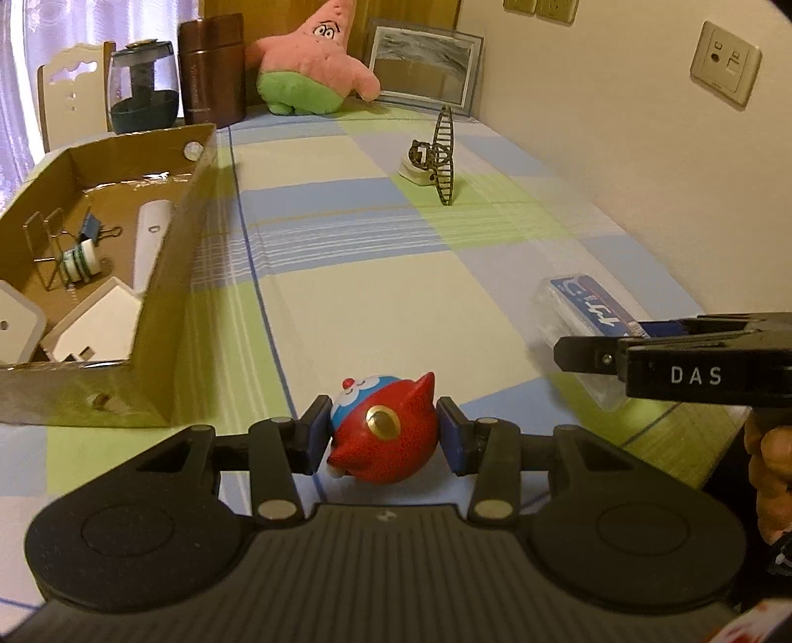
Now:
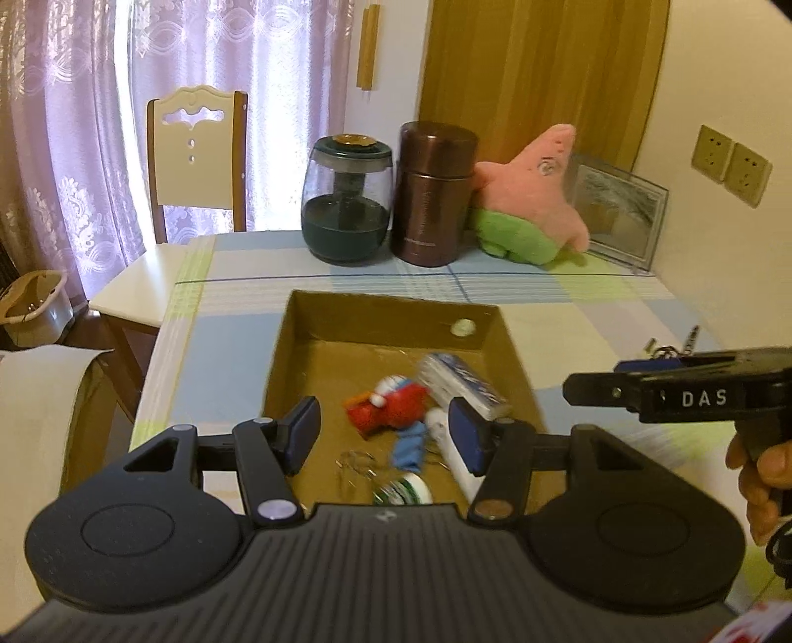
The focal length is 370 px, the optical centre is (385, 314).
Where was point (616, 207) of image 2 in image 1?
[419, 60]
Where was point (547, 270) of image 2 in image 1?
[332, 117]
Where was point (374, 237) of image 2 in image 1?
[163, 113]
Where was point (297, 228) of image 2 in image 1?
hidden
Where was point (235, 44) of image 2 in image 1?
[112, 5]
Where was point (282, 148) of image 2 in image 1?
hidden
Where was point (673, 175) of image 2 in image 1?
[488, 24]
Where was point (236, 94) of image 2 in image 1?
[105, 45]
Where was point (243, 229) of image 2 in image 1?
hidden
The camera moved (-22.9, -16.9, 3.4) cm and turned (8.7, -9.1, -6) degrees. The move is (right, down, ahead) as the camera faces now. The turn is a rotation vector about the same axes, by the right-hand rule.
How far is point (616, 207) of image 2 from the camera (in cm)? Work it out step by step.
Same point in image 1: (419, 60)
Lens distortion: too large to triangulate
Estimated depth ~ 57.6 cm
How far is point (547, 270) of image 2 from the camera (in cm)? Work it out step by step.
Same point in image 1: (332, 117)
Lens distortion: too large to triangulate
Estimated depth ~ 56.1 cm
